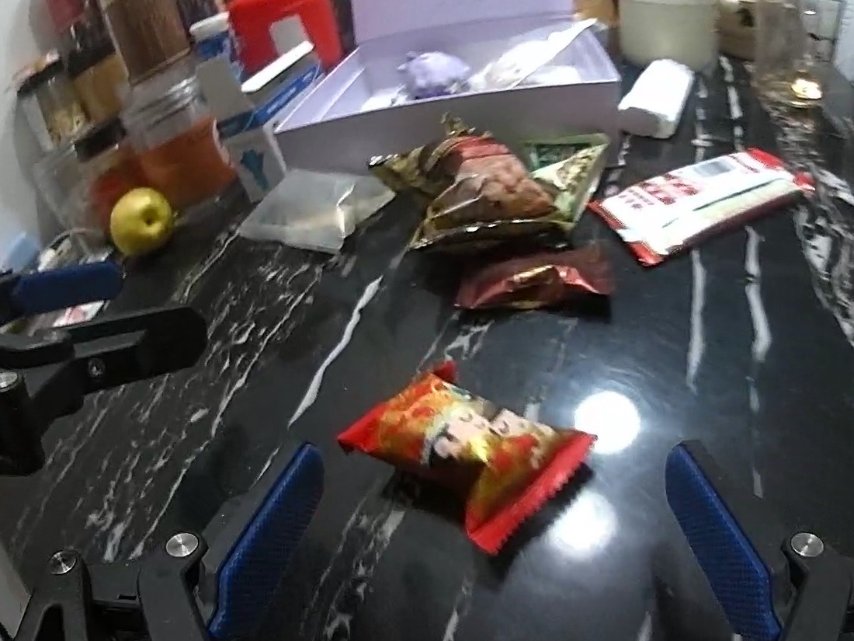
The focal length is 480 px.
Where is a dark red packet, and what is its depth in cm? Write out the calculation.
Position in the image: (536, 280)
Endpoints: (457, 293), (610, 271)
Span in the image = sqrt((610 - 457)^2 + (293 - 271)^2) = 155 px
Physical span ≈ 7.0 cm
Distance = focal length * physical span / span in the image = 480 * 7.0 / 155 = 21.7 cm
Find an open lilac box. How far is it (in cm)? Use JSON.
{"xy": [458, 104], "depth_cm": 26.3}
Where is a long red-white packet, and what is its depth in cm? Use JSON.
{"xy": [706, 203], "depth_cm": 23.4}
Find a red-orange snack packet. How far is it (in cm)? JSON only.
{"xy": [473, 451], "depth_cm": 12.9}
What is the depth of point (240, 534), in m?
0.075
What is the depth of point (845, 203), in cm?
23.9
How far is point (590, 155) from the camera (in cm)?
26.0
